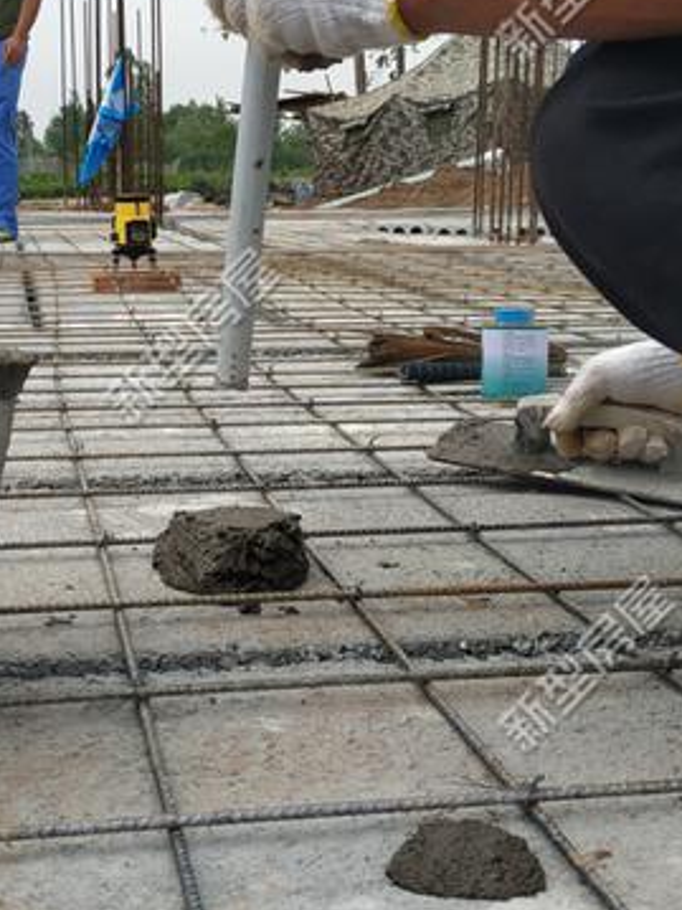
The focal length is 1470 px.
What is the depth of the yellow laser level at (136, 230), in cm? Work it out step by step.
Edges: (133, 195), (133, 263)
True size ≈ 24.3 cm
Size in pixels = 263 − 195 = 68 px
Depth = focal length × true size ÷ size in pixels = 1470 × 24.3 ÷ 68 = 525.3 cm
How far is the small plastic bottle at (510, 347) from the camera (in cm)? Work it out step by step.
Edges: (514, 304), (514, 402)
True size ≈ 18.9 cm
Size in pixels = 402 − 304 = 98 px
Depth = focal length × true size ÷ size in pixels = 1470 × 18.9 ÷ 98 = 283.5 cm
